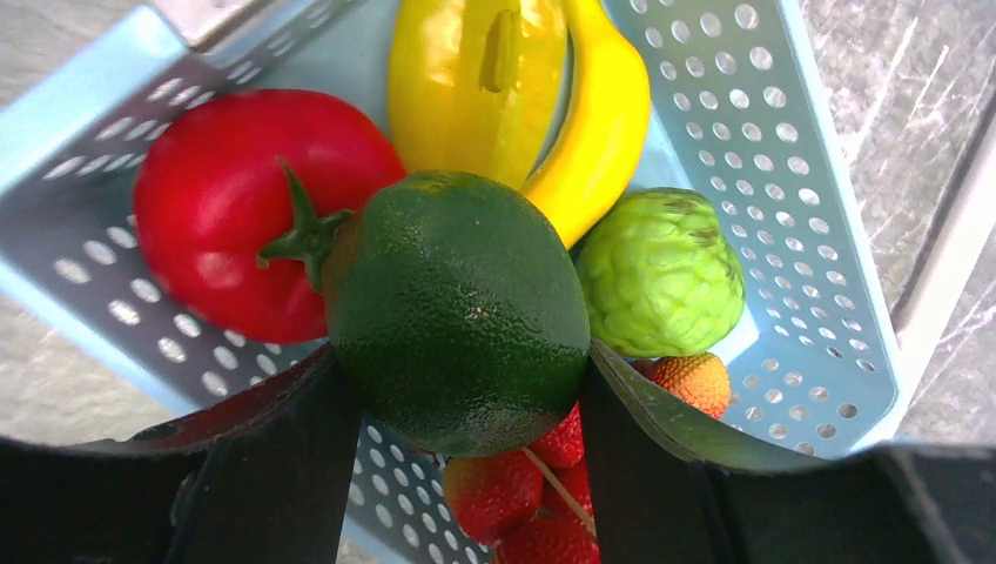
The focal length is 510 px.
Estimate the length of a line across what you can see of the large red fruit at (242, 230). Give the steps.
Physical size: about 7.2 cm
Edge pixels: (200, 316), (311, 92)
Size in pixels = sqrt((311 - 200)^2 + (316 - 92)^2) = 250 px
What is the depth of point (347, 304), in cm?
10.9
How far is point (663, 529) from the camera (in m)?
0.069
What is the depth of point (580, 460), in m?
0.188
